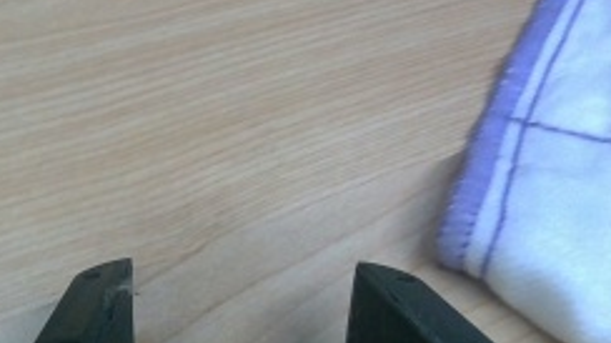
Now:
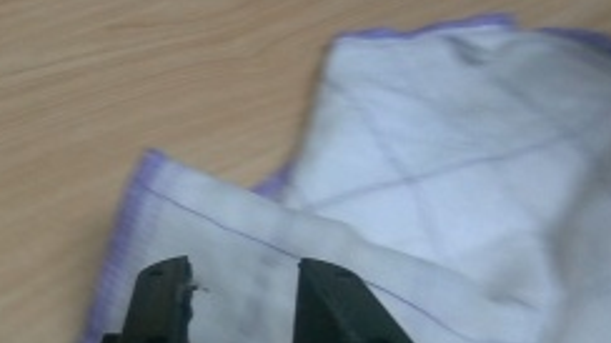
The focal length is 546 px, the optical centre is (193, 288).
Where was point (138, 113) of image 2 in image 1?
[478, 18]
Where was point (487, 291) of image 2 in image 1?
out of view
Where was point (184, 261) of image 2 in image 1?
on the gripper
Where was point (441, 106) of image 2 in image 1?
out of view
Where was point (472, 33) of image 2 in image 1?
out of view
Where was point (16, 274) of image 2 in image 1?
[347, 217]
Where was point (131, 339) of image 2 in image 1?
on the gripper
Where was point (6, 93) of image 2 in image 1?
out of view
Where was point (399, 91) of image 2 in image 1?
out of view
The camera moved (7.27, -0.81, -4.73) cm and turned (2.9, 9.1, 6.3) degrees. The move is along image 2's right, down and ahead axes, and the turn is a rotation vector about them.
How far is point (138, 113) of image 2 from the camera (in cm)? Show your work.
Match in image 1: (478, 18)
Lens distortion: small
With the camera's turn undone = (478, 18) rotated by (-2.9, -9.1, -6.3) degrees = (344, 44)
Parallax in x = 344 − 138 = 206 px
Pixels from centre = 344 − 193 = 151 px
Depth = (focal length × move right − pixels from centre × move ahead) / parallax = (546 × 7.27 − 151 × (-4.73)) / 206 = (3969.42 − (-714.23)) / 206 = 4683.65 / 206 = 22.7 cm
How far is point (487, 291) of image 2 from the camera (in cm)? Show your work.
Match in image 1: out of view, so can't triangulate
Depth by eye ≈ 19.8 cm
